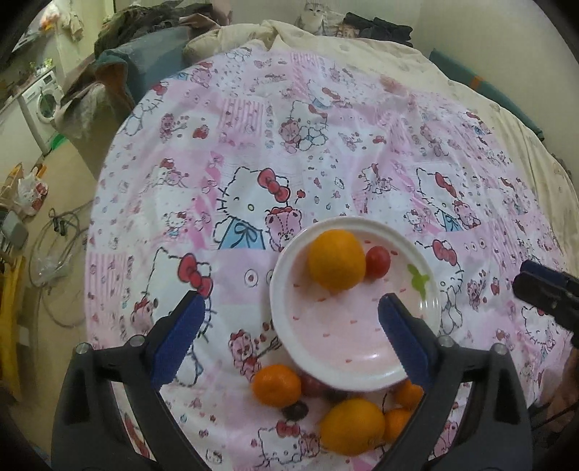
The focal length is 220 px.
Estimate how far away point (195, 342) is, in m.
0.18
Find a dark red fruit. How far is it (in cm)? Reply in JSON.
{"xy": [311, 385], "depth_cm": 16.8}
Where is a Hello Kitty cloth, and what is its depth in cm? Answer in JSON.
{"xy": [325, 145], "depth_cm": 34.1}
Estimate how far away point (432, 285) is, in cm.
22.7
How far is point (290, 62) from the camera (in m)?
0.47
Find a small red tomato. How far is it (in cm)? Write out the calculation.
Pixel: (377, 261)
Edges: (377, 279), (378, 245)
Span in the image = sqrt((378 - 377)^2 + (279 - 245)^2) = 34 px
True span ≈ 3.9 cm
Depth = focal length * true span / span in the image = 220 * 3.9 / 34 = 25.2 cm
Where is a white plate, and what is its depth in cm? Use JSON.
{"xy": [362, 377], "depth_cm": 17.2}
